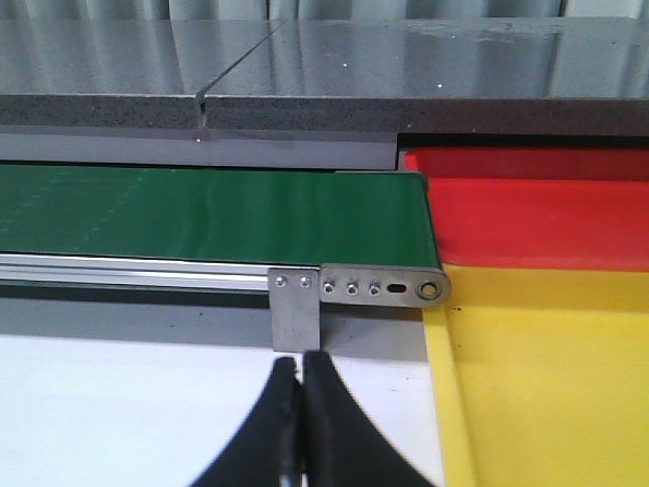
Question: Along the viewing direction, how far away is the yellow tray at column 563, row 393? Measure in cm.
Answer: Roughly 33.0 cm from the viewpoint.

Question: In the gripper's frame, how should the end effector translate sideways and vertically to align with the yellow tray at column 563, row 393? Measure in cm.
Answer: Shift 15.8 cm right and 12.7 cm down.

